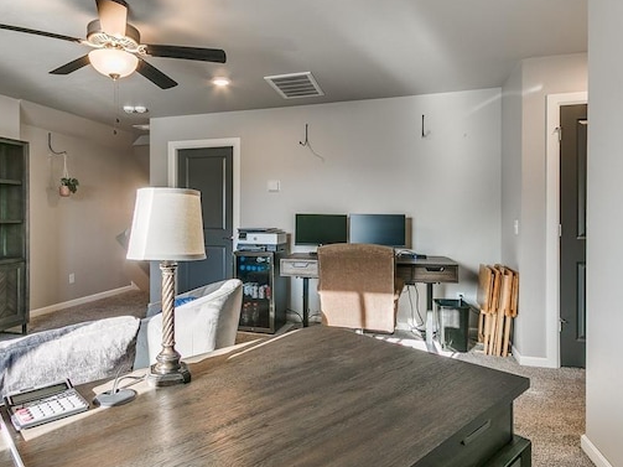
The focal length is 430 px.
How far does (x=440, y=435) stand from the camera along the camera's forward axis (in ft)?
3.09

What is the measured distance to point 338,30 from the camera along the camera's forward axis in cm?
276

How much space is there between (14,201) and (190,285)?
80.1 inches

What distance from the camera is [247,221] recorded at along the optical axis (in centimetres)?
491

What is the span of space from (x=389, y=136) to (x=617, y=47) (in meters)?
2.59

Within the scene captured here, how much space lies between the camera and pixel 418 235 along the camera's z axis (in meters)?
4.39

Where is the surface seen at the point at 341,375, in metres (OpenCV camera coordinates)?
(0.08, 0.40, 1.25)

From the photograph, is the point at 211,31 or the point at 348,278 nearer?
the point at 211,31

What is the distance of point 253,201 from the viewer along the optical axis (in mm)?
4887

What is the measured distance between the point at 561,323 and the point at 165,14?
3.55 m

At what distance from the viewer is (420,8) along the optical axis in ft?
8.19

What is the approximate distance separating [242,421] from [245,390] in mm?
166

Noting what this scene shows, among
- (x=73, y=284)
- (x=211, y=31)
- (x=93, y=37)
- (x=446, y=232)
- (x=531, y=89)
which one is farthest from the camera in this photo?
(x=73, y=284)

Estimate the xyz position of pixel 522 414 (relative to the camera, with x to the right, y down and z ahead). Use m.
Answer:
(1.23, 1.05, 2.69)

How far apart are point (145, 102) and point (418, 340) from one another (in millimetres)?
3643

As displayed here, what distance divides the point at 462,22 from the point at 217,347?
242 cm

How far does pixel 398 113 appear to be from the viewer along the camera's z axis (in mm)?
4410

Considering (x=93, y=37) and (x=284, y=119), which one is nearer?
(x=93, y=37)

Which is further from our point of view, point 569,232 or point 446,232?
point 446,232

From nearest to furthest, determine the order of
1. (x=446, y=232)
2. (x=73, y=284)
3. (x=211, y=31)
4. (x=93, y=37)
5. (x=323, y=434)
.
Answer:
(x=323, y=434)
(x=93, y=37)
(x=211, y=31)
(x=446, y=232)
(x=73, y=284)

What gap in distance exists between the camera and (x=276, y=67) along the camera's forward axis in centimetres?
343

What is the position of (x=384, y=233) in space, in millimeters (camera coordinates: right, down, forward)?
(706, -7, 4293)

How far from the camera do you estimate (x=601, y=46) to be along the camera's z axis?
2064mm
